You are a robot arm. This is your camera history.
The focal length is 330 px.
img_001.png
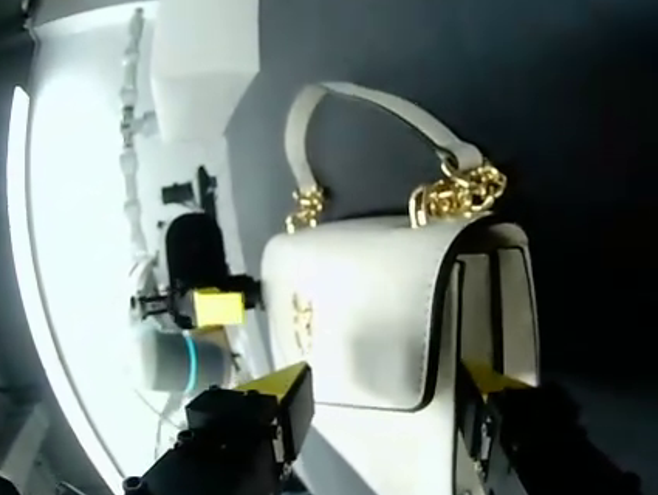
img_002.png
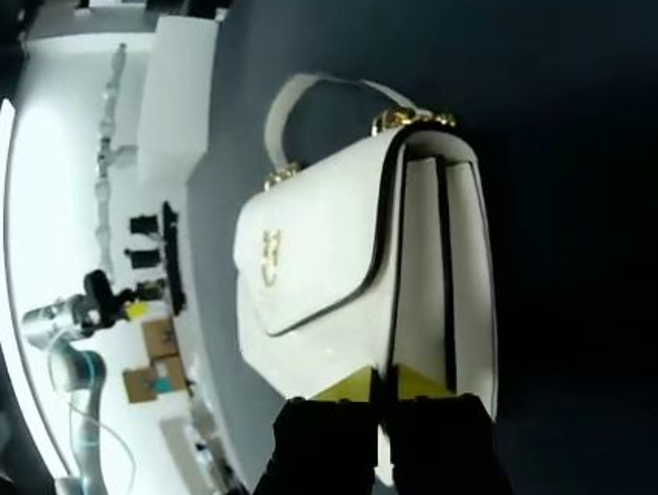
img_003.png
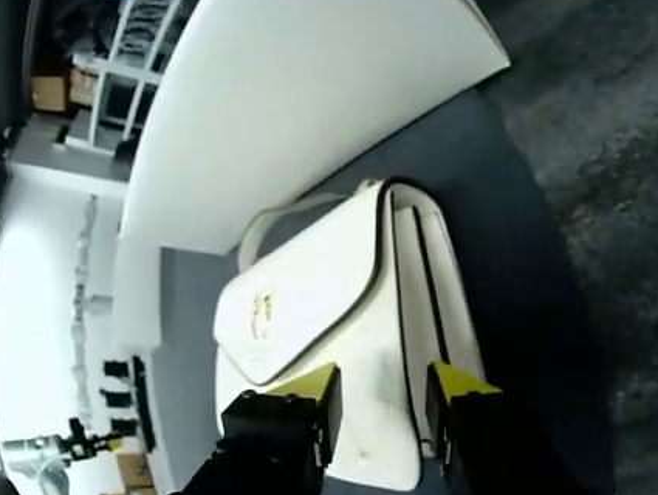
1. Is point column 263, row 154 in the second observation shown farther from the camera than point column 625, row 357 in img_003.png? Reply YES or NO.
YES.
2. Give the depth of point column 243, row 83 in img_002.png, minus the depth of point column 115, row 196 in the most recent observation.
-264.5 cm.
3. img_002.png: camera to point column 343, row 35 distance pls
Approx. 21.2 cm.
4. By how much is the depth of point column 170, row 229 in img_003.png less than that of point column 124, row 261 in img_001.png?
142.8 cm.
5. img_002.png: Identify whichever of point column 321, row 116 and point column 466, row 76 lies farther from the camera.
Point column 321, row 116.
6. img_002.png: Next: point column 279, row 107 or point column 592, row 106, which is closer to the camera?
Point column 592, row 106.
